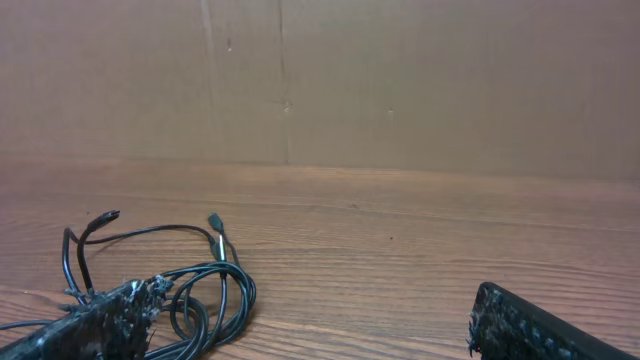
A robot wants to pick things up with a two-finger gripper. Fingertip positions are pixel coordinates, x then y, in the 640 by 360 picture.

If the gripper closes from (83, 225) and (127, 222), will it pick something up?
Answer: Yes

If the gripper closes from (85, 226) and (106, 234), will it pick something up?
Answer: Yes

